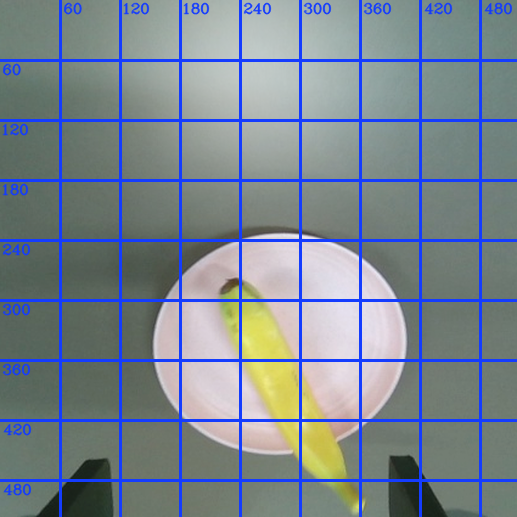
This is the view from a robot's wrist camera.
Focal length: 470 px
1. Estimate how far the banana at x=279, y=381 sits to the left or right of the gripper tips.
0.4 inches to the right
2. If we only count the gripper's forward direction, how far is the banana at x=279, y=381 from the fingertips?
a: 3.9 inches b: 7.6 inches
b
